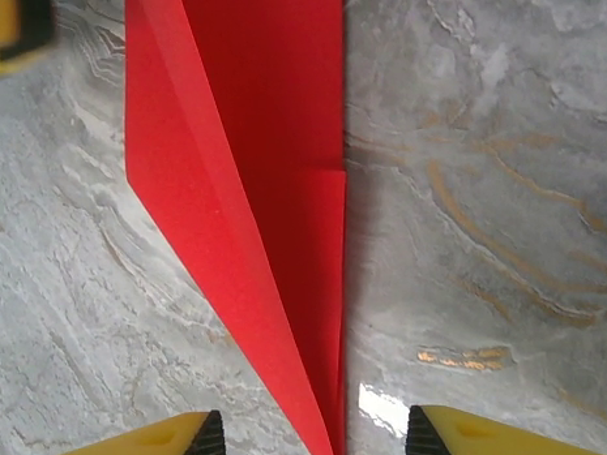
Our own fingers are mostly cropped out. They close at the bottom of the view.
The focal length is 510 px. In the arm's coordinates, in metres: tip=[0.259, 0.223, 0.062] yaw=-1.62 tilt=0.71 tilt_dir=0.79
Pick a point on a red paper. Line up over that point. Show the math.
Red paper: pixel (234, 8)
Going straight down, the gripper lands at: (415, 373)
Gap right in the image ≈ -0.047 m
Gap up in the image ≈ 0.105 m
Image right, in the arm's axes = (cos(yaw), sin(yaw)) = (cos(-1.62), sin(-1.62)) = (-0.049, -0.999)
Image up, in the arm's axes = (-sin(yaw), cos(yaw)) = (0.999, -0.049)
Move = gap right × image right + gap up × image up = -0.047 × (-0.049, -0.999) + 0.105 × (0.999, -0.049) = (0.107, 0.042) m
New position = tip + move = (0.259, 0.223) + (0.107, 0.042) = (0.366, 0.265) m
Distance to move = √(0.107² + 0.042²) = 0.115 m
Already lined up (within 0.02 m)? 0.115 ≥ 0.02, so no
